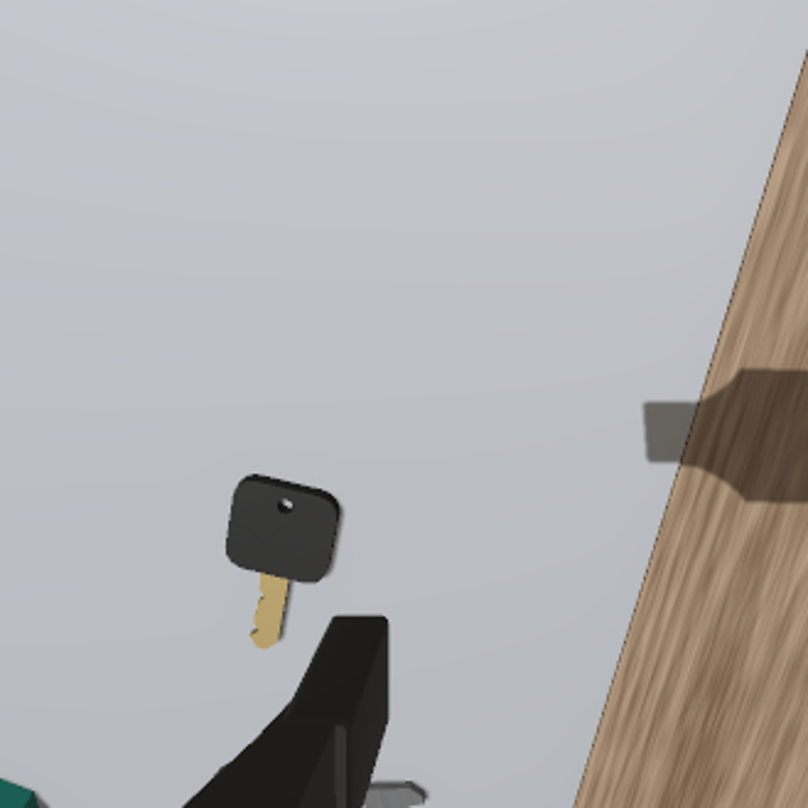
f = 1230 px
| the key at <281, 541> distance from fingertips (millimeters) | 167 |
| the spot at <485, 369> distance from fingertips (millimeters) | 135 |
